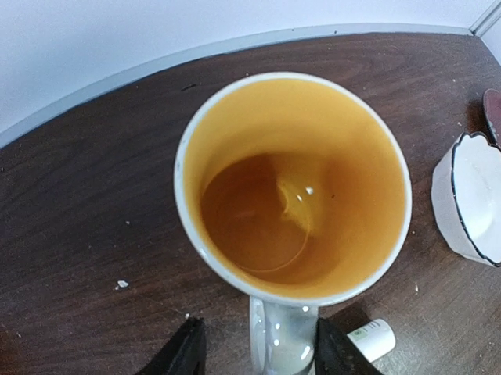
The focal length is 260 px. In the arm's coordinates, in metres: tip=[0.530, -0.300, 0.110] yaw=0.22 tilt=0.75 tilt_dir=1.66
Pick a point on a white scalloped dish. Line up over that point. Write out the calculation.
White scalloped dish: at (466, 176)
Going straight down, the gripper lands at: (260, 331)
Gap right in the image ≈ 0.242 m
Gap up in the image ≈ 0.116 m
Image right, in the arm's axes = (cos(yaw), sin(yaw)) = (cos(0.22), sin(0.22)) = (0.976, 0.218)
Image up, in the arm's axes = (-sin(yaw), cos(yaw)) = (-0.218, 0.976)
Move = gap right × image right + gap up × image up = 0.242 × (0.976, 0.218) + 0.116 × (-0.218, 0.976) = (0.211, 0.166) m
New position = tip + move = (0.530, -0.300) + (0.211, 0.166) = (0.741, -0.134) m
Length of the move = √(0.211² + 0.166²) = 0.268 m
Already lined up (within 0.02 m)? 0.268 ≥ 0.02, so no
